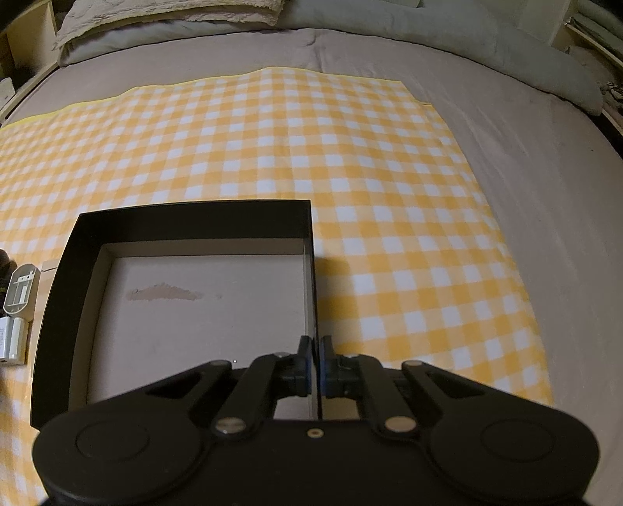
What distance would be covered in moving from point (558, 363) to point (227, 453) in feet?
1.097

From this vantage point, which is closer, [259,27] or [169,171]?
[169,171]

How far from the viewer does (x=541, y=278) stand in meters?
0.273

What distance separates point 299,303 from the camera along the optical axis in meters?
0.230

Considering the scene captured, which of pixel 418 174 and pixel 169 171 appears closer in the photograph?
pixel 169 171

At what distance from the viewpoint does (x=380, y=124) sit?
0.372 metres

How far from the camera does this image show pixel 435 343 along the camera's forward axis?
226 millimetres

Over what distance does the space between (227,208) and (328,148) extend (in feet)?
0.629

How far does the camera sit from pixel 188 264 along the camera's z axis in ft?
0.769

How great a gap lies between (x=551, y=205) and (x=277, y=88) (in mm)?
468

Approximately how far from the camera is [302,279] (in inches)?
9.44

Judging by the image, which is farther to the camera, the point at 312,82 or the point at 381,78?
the point at 381,78

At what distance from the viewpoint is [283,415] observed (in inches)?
6.79

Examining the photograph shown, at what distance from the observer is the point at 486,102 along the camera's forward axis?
487 millimetres

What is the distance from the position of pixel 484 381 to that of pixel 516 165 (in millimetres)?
367

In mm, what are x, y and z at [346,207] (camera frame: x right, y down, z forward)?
(26, -62, 285)

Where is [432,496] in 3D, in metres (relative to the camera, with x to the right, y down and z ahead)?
(0.018, 0.037, 0.034)
